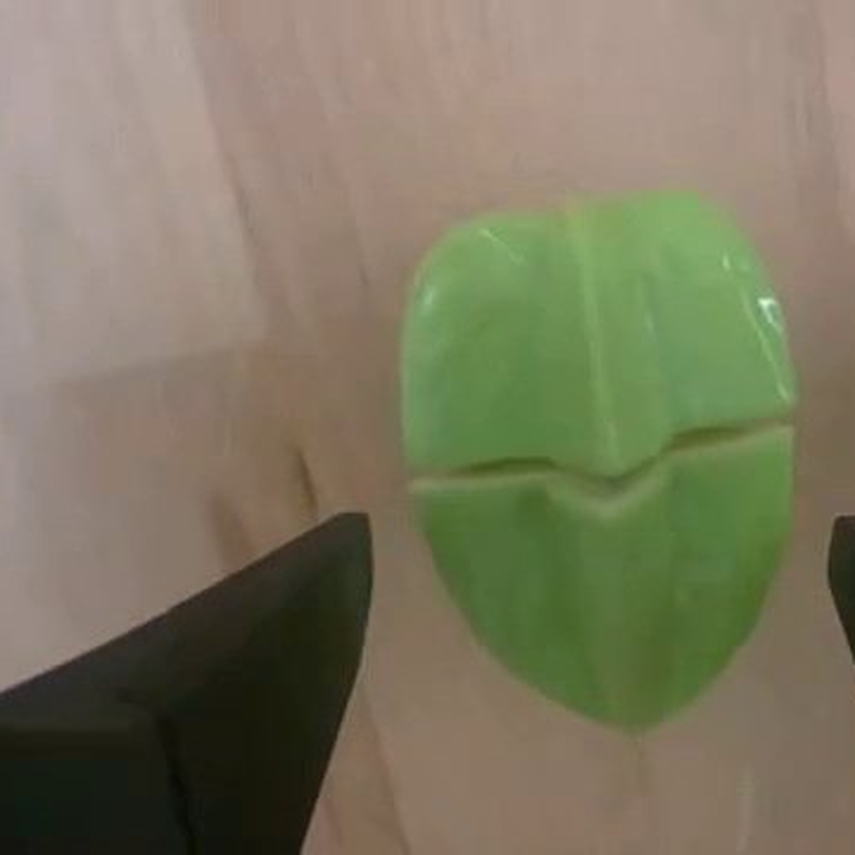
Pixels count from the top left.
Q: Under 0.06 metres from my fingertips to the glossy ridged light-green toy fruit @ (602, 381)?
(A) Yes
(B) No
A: A
